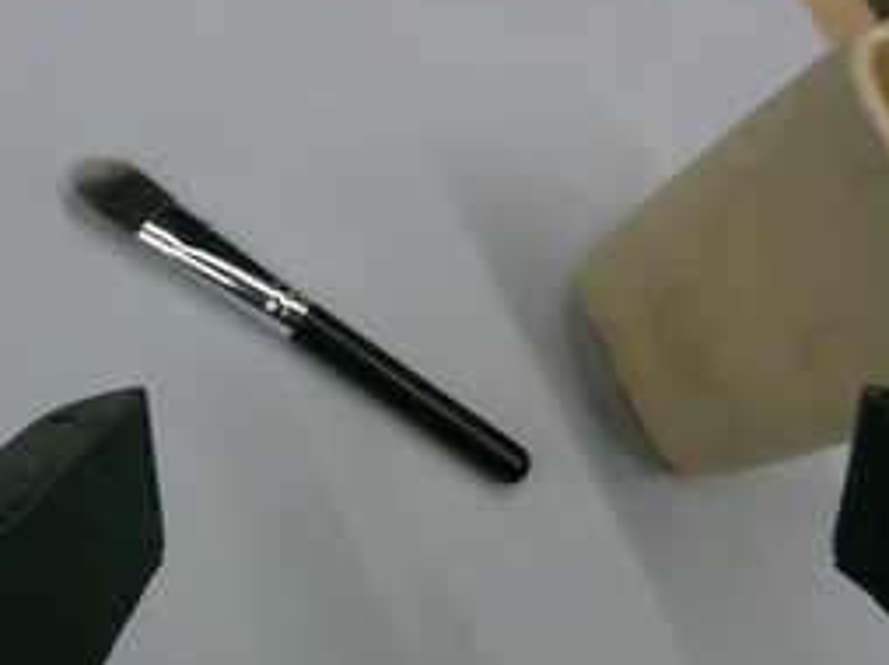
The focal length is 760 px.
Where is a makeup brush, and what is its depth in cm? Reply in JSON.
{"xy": [120, 194], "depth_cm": 19.1}
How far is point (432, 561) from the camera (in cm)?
19.6
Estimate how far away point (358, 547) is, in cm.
19.0
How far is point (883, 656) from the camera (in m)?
0.242
